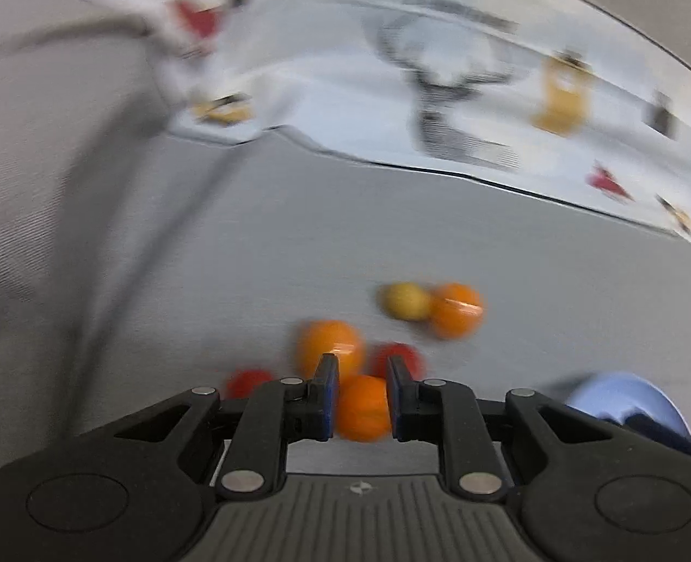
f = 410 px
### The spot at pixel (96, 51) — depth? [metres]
0.171m, roughly.

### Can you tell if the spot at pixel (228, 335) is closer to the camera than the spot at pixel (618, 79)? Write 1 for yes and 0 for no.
1

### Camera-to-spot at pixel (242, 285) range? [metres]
Somewhere near 0.261m.

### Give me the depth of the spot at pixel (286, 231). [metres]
0.291m or so.

